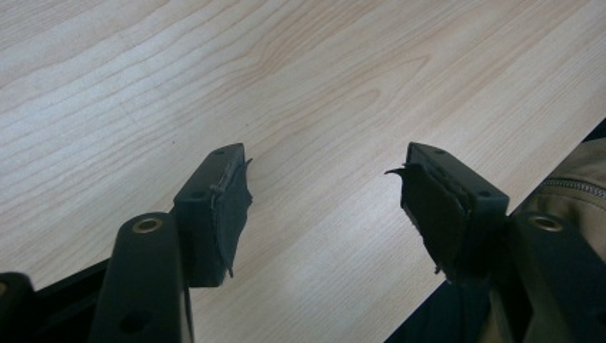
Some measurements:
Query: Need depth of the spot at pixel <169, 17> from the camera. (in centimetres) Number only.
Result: 18.4
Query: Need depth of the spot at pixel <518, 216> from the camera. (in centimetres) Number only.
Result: 7.2
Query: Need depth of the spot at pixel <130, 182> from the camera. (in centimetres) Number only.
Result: 17.0
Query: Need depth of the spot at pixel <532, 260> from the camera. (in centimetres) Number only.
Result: 6.0
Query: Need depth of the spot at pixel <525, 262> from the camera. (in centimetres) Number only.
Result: 6.2
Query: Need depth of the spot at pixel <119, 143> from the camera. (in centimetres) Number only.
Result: 17.0
